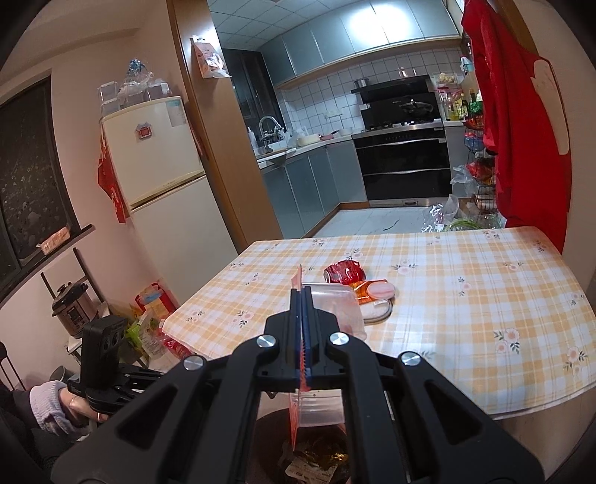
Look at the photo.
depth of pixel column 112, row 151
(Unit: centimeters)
74
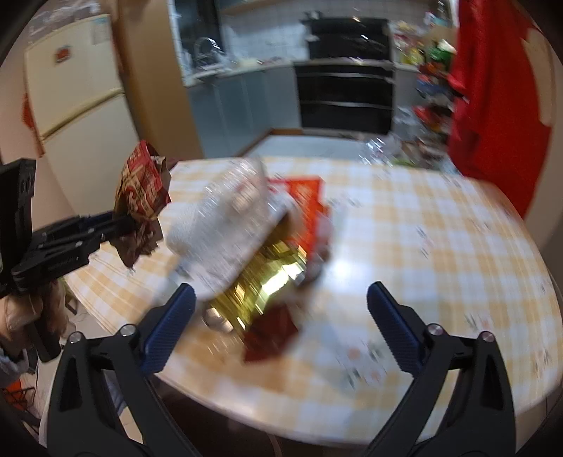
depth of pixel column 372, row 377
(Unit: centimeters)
19
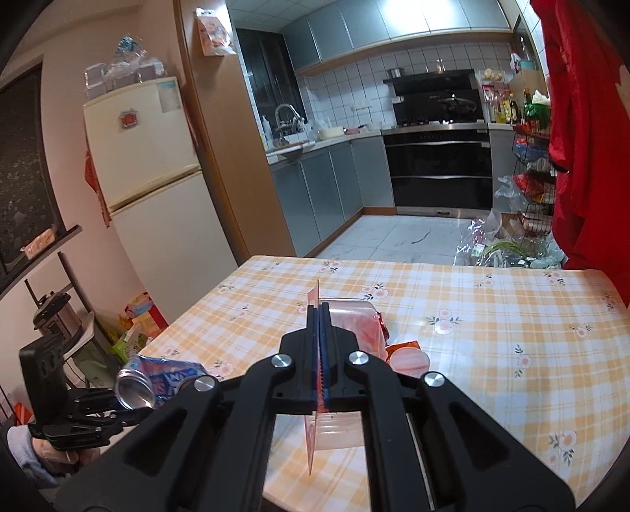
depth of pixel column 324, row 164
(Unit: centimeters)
175
